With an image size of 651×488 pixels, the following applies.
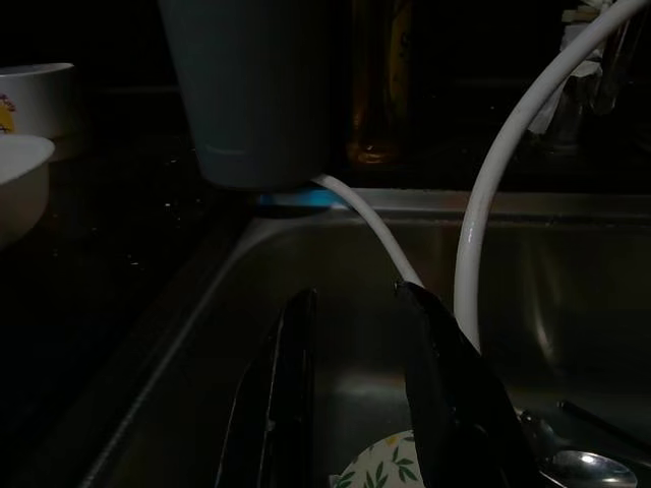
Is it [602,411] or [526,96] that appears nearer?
[526,96]

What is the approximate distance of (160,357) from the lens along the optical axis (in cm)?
20.3

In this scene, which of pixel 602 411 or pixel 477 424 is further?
pixel 602 411

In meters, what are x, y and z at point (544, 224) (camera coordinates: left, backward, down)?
(-0.164, -0.304, -0.008)

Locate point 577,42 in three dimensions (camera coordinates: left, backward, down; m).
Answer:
(-0.119, -0.193, -0.091)

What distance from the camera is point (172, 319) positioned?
22.0 cm

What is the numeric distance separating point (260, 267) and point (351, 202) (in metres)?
0.083

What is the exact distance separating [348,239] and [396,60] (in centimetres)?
13.9

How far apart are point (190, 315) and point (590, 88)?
0.313m

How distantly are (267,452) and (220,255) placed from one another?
0.745 feet

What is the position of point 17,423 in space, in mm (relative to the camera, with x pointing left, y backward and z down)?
(105, -140, 65)

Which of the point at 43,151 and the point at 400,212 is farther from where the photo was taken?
the point at 400,212

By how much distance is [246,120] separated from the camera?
0.281m

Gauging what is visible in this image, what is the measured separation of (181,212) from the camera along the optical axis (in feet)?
0.924

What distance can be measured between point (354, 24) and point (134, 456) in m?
0.290

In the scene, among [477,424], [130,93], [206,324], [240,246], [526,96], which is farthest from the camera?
[130,93]

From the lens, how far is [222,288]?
265mm

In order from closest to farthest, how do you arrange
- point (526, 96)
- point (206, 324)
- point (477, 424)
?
point (477, 424), point (526, 96), point (206, 324)

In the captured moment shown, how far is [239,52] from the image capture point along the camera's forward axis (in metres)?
0.257

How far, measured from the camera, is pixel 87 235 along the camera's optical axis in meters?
0.256

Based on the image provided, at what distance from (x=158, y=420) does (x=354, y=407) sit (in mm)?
212

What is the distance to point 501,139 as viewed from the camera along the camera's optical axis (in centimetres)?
18.8

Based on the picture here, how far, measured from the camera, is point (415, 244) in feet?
1.059
